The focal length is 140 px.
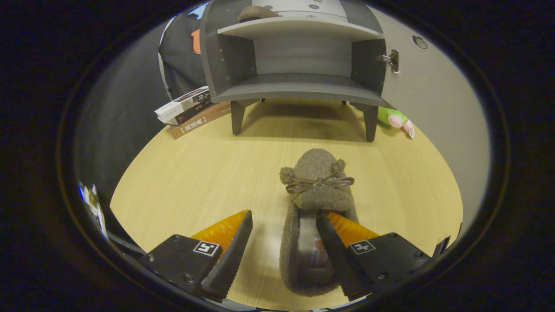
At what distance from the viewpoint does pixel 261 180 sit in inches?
9.45

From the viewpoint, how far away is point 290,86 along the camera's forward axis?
241 mm

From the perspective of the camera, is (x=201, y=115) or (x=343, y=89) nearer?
(x=343, y=89)

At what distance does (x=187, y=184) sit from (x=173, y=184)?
4.8 centimetres

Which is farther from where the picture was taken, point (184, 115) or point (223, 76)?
point (184, 115)

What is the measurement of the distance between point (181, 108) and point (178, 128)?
0.249ft

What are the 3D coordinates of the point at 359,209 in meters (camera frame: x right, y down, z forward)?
(0.118, 0.083, 0.182)

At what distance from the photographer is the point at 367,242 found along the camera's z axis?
2.61 inches

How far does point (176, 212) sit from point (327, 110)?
52.3cm

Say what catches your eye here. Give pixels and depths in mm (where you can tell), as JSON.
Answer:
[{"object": "grey shoe cabinet", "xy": [299, 89], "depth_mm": 219}, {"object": "fuzzy brown slipper", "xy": [317, 181]}]

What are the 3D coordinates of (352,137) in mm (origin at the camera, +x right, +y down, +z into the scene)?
(176, -70, 320)

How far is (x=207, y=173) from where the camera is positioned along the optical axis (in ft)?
0.858

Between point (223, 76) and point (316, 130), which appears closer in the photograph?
point (223, 76)

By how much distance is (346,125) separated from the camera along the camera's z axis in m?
0.364

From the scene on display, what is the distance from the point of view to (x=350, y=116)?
40.4cm

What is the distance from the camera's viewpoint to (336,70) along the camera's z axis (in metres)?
0.368

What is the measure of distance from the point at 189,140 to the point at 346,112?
1.719 feet

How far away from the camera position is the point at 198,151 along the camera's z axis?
0.317 m
